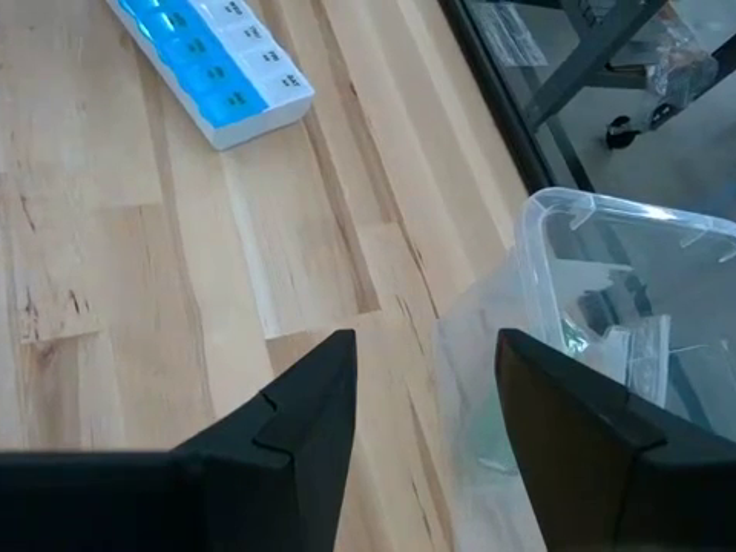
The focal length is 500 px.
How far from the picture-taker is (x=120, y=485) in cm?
3.5

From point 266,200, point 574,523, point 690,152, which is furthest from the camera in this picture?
point 690,152

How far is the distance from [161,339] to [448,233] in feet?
0.770

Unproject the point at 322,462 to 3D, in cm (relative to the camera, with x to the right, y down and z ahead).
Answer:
(-0.6, 2.7, 7.1)

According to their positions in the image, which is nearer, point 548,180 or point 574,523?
point 574,523

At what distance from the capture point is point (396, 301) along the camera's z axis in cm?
37.5

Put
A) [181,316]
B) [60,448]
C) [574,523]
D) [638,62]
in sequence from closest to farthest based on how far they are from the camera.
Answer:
[574,523], [60,448], [181,316], [638,62]

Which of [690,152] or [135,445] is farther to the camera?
[690,152]

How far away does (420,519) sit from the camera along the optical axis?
0.317 meters

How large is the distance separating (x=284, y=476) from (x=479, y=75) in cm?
52.2

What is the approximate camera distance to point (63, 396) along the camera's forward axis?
10.97 inches

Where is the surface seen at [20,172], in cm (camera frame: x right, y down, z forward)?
(-22.0, -6.6, 31.9)

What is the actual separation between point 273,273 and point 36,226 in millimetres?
147

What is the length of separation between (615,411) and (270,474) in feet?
0.155

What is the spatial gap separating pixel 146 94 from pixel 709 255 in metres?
0.405

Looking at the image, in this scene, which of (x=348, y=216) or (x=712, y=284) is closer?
(x=712, y=284)

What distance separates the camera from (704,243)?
30.0 cm

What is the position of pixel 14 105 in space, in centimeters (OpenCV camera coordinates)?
(-23.6, -11.4, 33.6)

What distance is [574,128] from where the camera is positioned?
1888mm

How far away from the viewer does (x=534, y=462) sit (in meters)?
0.087

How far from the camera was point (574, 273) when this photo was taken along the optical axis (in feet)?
1.038

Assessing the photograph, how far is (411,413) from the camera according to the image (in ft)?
1.125

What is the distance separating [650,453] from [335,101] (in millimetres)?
418
